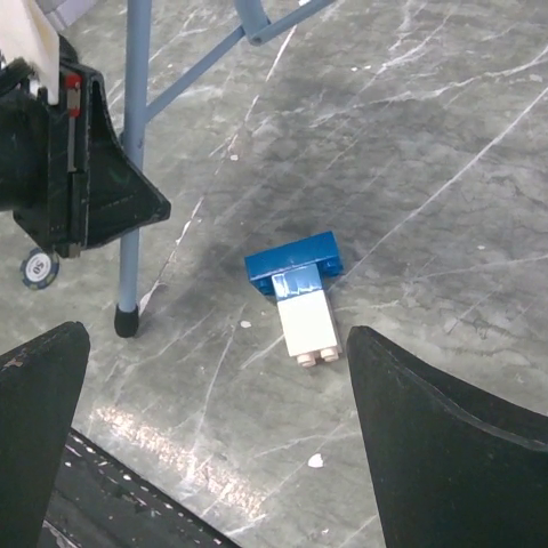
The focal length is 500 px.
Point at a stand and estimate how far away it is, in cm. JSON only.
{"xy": [255, 27], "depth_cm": 36.0}
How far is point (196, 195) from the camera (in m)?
0.42
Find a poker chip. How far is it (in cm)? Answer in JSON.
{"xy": [40, 265], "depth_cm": 44.4}
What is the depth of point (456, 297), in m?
0.33
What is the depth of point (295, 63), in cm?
42.6
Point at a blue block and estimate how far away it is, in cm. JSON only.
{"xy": [313, 250], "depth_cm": 33.6}
